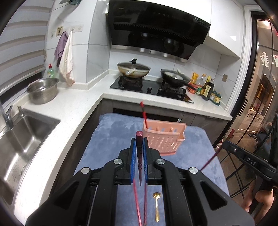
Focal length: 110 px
The picture puts the dark red chopstick near x=139, y=139 at a depth of 0.113 m.
Pixel x=211, y=126 lies at roughly 0.922 m from the camera.
Going straight from the white L-shaped counter near x=73, y=104 to the dark red chopstick near x=139, y=139 covers 0.605 m.
The distance separating pixel x=83, y=55 and pixel x=159, y=135 is roughly 0.715 m.
Straight-line distance, pixel x=165, y=109 to pixel x=179, y=137: 0.415 m.
Depth comparison of the white L-shaped counter near x=73, y=104 and pixel x=179, y=137: the farther is the white L-shaped counter near x=73, y=104.
The depth of pixel x=172, y=63 is 1.149 m.
